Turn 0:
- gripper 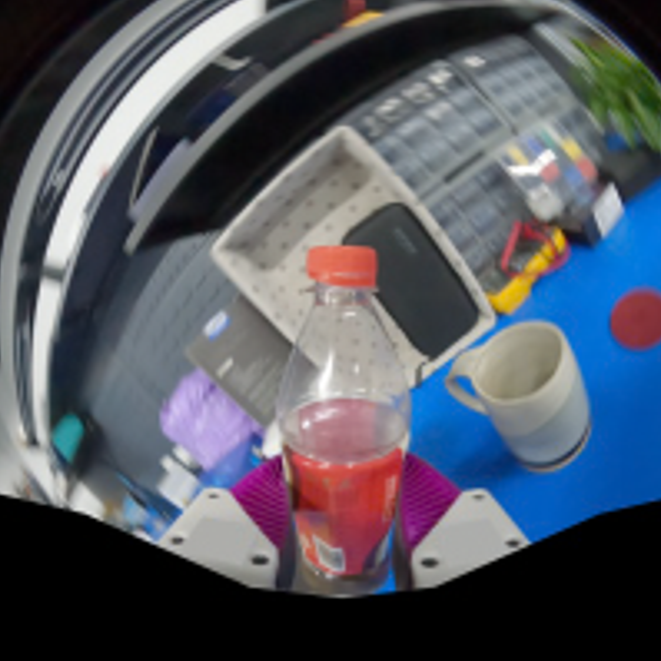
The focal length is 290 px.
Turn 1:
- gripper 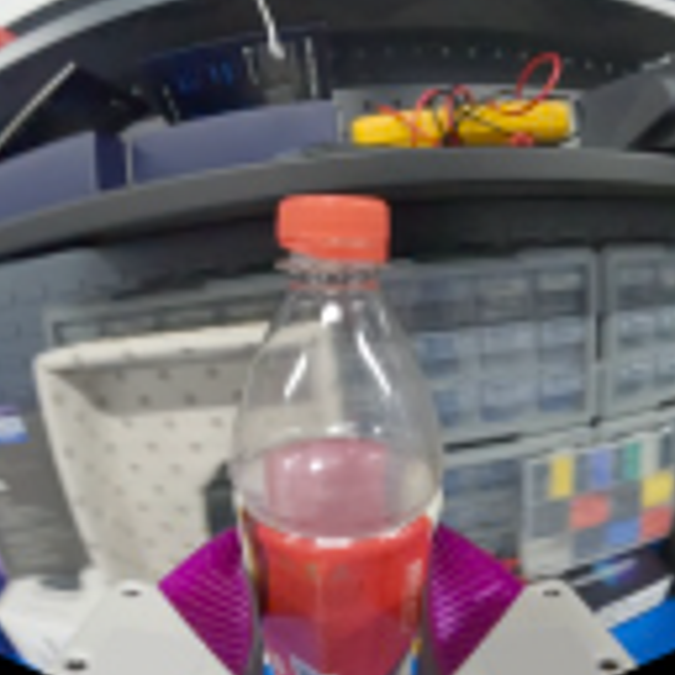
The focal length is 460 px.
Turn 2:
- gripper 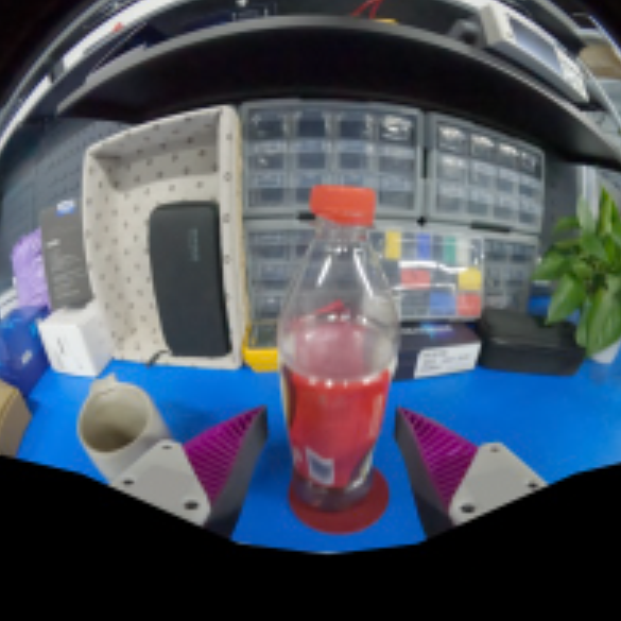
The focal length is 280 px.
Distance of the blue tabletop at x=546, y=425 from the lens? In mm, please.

231 mm.

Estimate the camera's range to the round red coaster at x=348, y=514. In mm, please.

184 mm.

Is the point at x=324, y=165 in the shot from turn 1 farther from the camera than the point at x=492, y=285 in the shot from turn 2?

No.

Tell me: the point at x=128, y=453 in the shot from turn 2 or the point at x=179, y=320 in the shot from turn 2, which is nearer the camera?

The point at x=128, y=453 in the shot from turn 2.

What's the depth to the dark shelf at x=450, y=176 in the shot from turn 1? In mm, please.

252 mm.

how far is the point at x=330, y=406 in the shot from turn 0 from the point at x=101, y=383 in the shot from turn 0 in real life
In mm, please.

1202 mm.

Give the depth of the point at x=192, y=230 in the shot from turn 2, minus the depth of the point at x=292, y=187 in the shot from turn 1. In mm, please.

51 mm.

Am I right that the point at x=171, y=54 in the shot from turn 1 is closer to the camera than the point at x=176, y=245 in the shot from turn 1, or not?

Yes.

